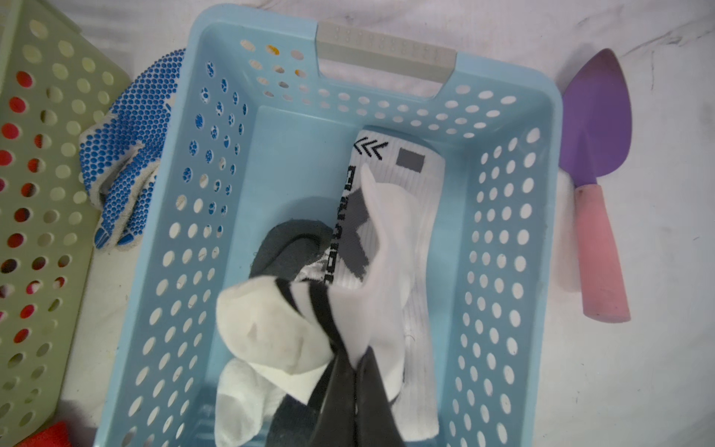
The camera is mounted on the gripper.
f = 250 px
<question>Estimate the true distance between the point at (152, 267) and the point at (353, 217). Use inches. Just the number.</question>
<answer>4.8</answer>
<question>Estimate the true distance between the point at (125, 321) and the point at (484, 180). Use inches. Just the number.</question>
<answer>9.4</answer>
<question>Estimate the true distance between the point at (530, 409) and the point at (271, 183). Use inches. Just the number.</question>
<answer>8.5</answer>
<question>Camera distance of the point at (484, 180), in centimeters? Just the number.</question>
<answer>19.7</answer>
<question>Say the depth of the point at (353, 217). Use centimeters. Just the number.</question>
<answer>19.0</answer>
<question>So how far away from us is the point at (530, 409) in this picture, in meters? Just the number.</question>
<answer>0.130</answer>
